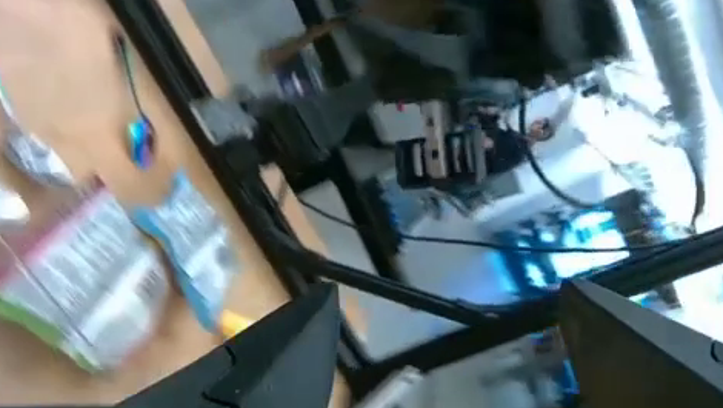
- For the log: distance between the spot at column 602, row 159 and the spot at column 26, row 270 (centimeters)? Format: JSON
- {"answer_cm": 481.0}
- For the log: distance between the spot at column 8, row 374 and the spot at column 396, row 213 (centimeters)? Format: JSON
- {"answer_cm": 69.5}
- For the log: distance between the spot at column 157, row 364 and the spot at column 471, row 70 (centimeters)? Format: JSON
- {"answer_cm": 35.5}
